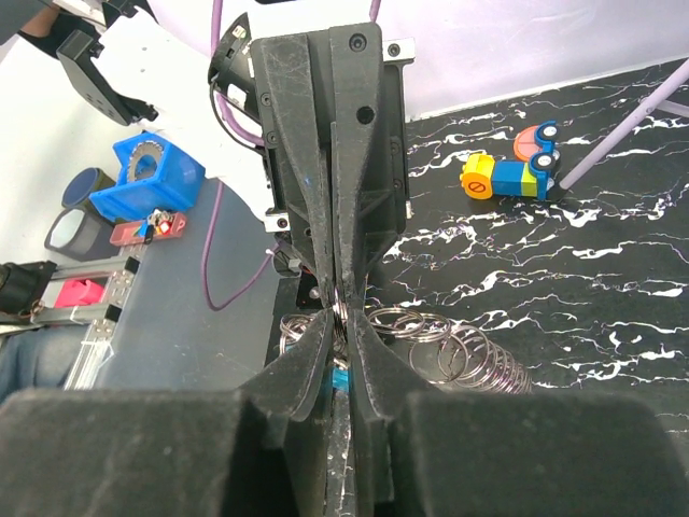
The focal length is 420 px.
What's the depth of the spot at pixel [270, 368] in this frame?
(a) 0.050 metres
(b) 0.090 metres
(b)
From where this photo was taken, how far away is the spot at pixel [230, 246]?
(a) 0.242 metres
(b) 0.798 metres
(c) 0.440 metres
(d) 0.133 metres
(b)
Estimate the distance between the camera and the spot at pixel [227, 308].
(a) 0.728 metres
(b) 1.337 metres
(a)
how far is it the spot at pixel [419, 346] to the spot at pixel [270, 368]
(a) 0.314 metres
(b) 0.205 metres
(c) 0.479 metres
(c)
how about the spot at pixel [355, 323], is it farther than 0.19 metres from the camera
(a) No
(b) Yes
(a)
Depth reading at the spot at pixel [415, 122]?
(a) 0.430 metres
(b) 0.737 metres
(b)
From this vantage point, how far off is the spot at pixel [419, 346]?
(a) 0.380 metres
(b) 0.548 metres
(b)
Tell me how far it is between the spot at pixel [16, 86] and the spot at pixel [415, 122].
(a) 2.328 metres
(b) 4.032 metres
(a)
